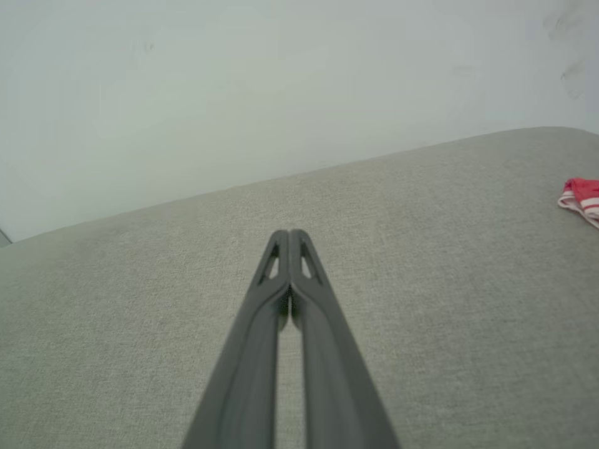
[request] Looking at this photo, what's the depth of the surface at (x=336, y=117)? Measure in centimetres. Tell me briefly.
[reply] Looks like 61.6 cm.
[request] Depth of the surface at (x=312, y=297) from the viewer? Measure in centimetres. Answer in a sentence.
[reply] Its depth is about 8.0 cm.
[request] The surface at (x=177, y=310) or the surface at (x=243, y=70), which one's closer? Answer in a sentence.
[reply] The surface at (x=177, y=310) is in front.
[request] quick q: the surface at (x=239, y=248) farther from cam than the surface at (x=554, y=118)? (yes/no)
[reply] no
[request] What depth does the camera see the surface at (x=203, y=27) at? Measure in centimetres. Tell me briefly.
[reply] Around 54.1 cm.
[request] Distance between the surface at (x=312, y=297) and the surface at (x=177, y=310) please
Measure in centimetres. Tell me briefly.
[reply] Best guess: 23.3 cm.
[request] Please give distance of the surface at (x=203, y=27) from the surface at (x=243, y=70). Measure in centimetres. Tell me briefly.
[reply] Around 10.1 cm, point to point.
